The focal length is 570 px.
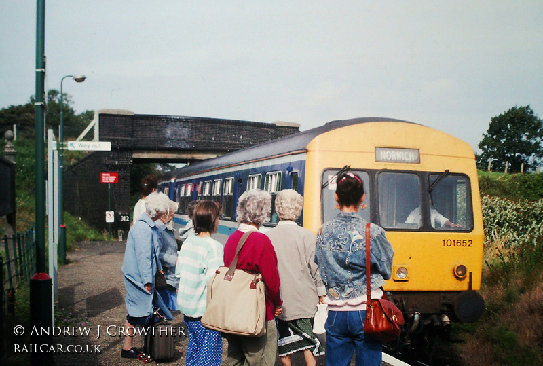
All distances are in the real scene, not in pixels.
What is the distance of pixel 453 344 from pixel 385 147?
2.74 metres

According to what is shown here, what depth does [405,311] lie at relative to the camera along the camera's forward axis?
6.80 metres

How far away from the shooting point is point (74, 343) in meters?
7.18

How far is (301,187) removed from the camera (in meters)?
7.62

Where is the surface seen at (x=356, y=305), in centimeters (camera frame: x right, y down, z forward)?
(56, 80, 375)

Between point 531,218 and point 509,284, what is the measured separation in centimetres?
353

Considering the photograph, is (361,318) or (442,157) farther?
(442,157)

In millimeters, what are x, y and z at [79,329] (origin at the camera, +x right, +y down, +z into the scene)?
(-2633, 2006, 7855)

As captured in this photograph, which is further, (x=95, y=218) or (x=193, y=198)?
(x=95, y=218)

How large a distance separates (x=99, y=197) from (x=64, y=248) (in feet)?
41.3

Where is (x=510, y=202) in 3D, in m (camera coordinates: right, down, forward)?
(5.14, 0.42, 12.38)

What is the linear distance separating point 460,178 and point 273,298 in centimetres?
428

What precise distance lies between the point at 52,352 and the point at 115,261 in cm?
1184

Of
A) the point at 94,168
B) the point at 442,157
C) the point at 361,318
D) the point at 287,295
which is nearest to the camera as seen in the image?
the point at 361,318

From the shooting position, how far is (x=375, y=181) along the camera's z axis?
7.30 metres

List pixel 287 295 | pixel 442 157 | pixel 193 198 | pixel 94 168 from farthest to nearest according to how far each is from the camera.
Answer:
1. pixel 94 168
2. pixel 193 198
3. pixel 442 157
4. pixel 287 295

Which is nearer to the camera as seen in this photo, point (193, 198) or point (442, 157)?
point (442, 157)

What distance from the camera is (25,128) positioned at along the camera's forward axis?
70.7 metres

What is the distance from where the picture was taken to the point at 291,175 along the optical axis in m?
8.23

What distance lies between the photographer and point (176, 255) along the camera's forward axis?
6445mm

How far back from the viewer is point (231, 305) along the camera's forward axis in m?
4.01

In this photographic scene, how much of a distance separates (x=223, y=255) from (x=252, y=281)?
1.84ft

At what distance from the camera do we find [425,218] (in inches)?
287
